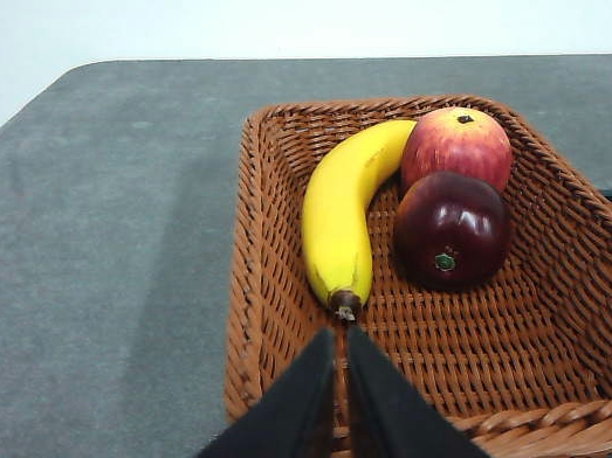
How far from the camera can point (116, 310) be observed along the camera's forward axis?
0.313 metres

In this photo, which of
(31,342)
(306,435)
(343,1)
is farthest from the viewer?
(343,1)

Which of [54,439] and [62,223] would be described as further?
[62,223]

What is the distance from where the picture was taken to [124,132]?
1.728 feet

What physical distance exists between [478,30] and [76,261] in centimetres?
59.3

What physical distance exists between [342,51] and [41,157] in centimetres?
40.8

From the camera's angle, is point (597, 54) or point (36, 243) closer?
point (36, 243)

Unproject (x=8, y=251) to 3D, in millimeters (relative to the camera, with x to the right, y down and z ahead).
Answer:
(-195, 15, 366)

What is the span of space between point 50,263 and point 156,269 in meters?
0.069

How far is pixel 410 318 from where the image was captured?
28.3 centimetres

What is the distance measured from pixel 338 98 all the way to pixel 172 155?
0.209 meters

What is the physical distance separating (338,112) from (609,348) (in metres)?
0.242

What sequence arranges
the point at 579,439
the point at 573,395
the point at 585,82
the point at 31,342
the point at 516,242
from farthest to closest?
the point at 585,82 > the point at 516,242 > the point at 31,342 > the point at 573,395 > the point at 579,439

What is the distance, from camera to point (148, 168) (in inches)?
18.12

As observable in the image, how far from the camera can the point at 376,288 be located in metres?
0.304

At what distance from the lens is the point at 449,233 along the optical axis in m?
0.270

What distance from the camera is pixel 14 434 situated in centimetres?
24.8

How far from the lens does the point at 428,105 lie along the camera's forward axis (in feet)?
1.320

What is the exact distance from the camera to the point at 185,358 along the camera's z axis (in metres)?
0.281

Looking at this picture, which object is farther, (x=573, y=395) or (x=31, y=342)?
(x=31, y=342)

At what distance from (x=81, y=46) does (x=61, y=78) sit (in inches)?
2.49

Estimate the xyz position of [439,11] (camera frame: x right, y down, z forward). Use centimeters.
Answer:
(17.6, -28.9, 68.9)

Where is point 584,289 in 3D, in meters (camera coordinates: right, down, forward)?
(0.143, 0.031, 0.266)
